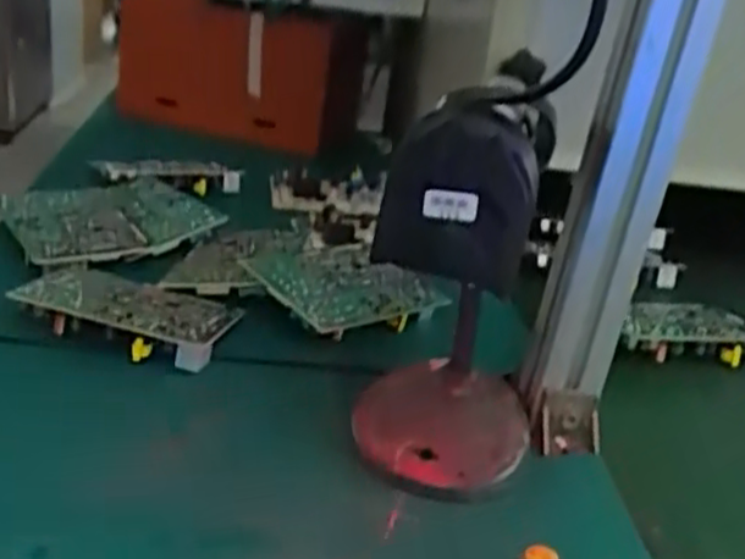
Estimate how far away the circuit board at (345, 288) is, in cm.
68.8
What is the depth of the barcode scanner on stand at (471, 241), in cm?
50.1
